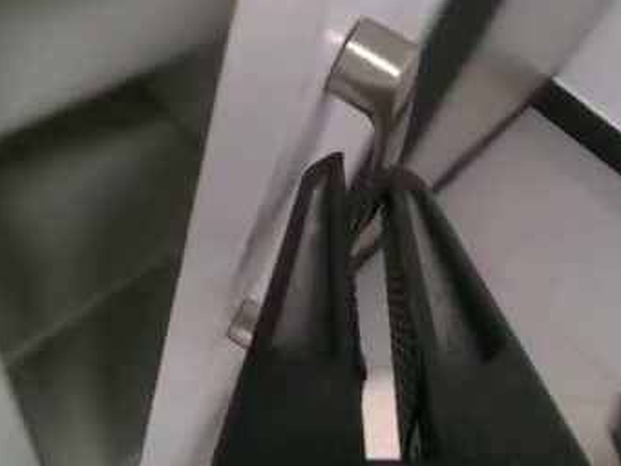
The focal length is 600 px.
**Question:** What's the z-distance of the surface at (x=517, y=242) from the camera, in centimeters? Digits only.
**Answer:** 90.8

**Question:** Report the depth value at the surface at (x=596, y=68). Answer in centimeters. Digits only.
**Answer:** 89.9

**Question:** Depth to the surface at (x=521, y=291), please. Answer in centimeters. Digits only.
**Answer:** 87.7

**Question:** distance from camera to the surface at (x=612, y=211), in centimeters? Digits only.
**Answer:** 98.2

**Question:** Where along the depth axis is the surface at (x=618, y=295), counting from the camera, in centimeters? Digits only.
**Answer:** 91.9

